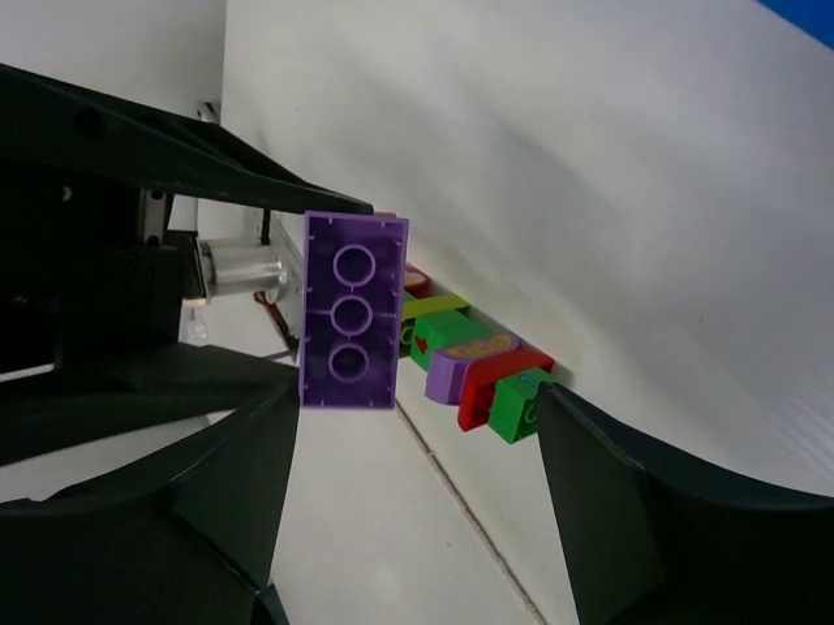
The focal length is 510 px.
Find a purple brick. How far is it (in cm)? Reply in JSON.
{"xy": [355, 253], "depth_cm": 16.0}
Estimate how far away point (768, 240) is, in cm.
20.1
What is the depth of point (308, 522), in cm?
68.5
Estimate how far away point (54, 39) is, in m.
0.633
